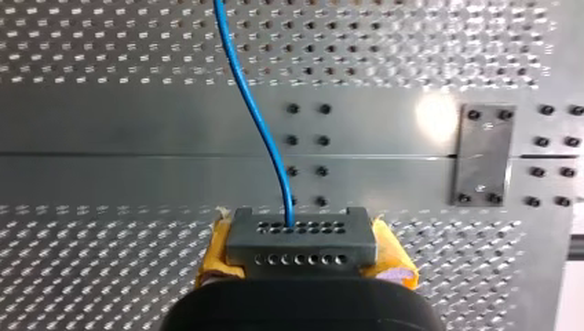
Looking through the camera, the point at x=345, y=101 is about 15.5in away.
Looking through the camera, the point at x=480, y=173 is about 15.9in away.
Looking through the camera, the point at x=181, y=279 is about 16.8in away.
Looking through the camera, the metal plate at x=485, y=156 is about 15.8in away.
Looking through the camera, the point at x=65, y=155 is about 15.8in away.
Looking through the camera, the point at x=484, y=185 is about 16.0in away.
